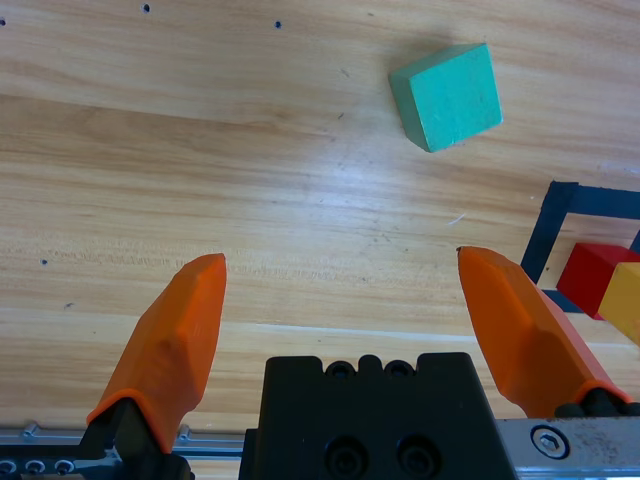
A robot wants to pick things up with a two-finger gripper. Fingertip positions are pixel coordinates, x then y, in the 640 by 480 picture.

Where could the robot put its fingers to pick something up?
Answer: [[367, 103], [501, 98]]

